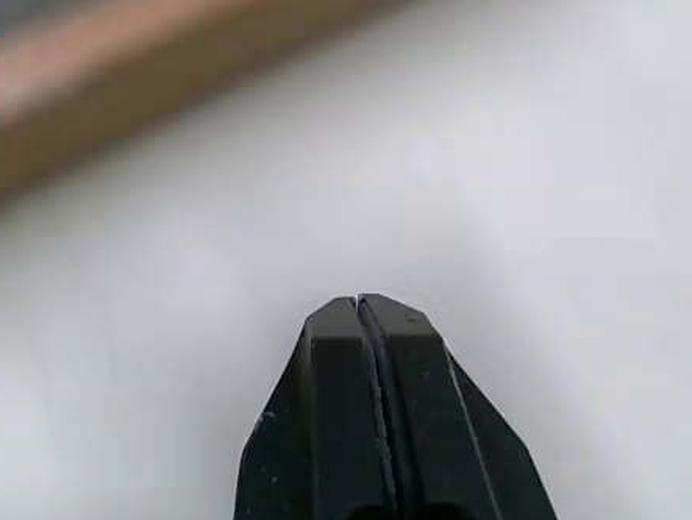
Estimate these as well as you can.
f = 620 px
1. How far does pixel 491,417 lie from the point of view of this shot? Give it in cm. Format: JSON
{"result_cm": 6.9}
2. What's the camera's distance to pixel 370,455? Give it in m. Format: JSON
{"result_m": 0.062}
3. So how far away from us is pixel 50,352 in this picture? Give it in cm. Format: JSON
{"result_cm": 9.7}
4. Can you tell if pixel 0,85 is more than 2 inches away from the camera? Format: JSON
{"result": true}
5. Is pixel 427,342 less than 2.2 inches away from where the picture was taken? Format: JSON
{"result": false}
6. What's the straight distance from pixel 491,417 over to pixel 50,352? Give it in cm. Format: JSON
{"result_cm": 7.0}
